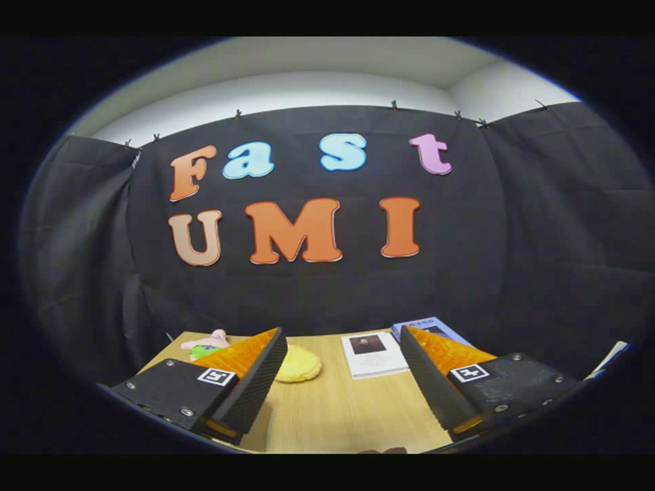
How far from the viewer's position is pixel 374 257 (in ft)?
2.979

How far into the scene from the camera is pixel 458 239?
91.8 centimetres

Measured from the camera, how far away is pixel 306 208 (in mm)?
895

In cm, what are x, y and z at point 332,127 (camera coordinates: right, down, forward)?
(1.4, -61.8, 89.2)

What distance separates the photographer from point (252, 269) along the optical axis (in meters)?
0.895

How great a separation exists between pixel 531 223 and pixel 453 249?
0.487m

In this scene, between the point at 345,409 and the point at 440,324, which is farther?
the point at 440,324

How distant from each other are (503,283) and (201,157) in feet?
5.665

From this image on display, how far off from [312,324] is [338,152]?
2.820ft

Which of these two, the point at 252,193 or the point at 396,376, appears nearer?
the point at 396,376

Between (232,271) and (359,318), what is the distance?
596 mm

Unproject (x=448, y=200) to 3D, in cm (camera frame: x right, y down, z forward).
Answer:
(55.8, -24.9, 91.4)

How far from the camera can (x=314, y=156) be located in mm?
893

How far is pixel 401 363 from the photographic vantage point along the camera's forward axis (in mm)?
587

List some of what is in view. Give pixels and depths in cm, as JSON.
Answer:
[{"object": "white book", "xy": [373, 354], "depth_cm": 67.4}, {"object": "blue book", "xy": [432, 326], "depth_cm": 77.8}, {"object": "wooden table", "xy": [336, 409], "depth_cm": 42.4}]

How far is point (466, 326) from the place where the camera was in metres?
0.933

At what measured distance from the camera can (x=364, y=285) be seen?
90.8 cm
